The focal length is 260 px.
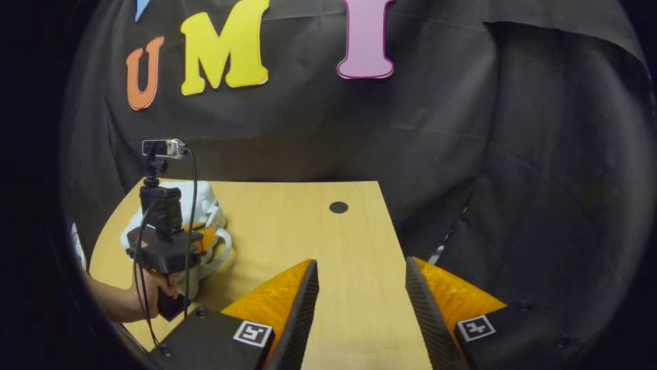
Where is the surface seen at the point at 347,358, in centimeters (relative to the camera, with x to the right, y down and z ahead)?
(2.4, 34.8, 35.8)

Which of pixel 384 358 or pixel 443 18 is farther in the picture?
pixel 443 18

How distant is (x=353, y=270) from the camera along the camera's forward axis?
1.846 ft

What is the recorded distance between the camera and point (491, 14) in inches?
22.68

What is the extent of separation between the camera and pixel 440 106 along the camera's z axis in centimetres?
77.1

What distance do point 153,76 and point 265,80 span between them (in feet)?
1.482

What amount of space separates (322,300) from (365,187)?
505 mm

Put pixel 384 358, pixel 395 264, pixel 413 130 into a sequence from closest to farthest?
pixel 384 358, pixel 395 264, pixel 413 130

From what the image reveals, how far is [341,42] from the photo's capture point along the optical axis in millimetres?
667

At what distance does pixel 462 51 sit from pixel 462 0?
220 mm

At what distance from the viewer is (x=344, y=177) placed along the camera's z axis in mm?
912

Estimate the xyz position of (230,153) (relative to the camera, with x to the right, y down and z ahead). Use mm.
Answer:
(-346, -124, 861)

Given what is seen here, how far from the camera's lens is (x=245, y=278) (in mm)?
530

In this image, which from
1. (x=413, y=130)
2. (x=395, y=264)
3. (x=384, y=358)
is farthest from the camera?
(x=413, y=130)

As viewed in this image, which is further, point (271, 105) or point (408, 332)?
point (271, 105)

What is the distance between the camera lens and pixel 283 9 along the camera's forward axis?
23.95 inches

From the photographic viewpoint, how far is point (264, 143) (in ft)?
2.773

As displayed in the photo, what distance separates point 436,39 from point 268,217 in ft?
2.668

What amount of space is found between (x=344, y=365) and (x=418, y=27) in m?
0.982

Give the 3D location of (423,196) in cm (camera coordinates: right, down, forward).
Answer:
(36.8, 5.2, 95.9)

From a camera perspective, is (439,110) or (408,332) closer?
(408,332)

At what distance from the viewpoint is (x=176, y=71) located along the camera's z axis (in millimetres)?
696

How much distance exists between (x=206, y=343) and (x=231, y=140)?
856 mm
